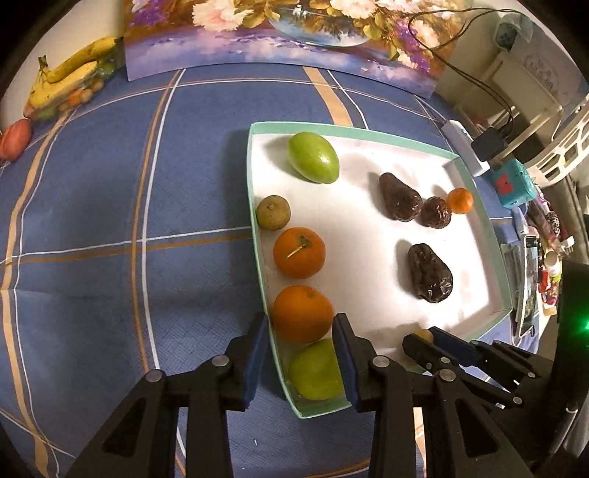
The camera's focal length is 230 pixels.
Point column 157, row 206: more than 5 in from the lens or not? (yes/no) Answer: yes
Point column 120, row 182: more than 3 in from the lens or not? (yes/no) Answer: yes
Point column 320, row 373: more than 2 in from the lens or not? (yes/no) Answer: yes
